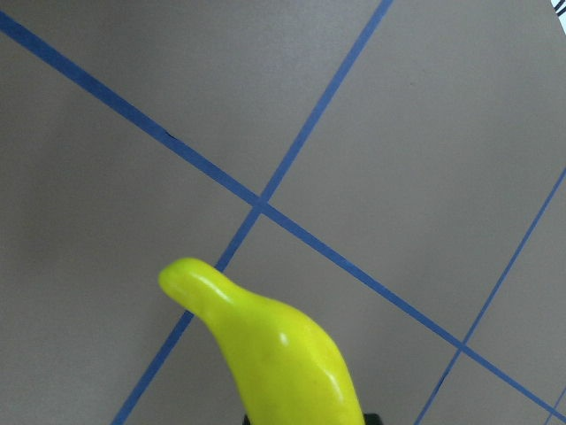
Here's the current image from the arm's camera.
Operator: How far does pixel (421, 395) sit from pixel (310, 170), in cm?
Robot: 37 cm.
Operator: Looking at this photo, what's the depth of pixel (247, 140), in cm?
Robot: 34 cm.
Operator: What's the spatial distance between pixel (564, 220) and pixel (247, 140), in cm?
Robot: 55 cm.
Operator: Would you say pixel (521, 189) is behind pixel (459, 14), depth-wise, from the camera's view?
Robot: Yes.
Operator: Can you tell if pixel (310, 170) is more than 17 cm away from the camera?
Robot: Yes.
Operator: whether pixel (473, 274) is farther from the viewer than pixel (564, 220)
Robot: No.
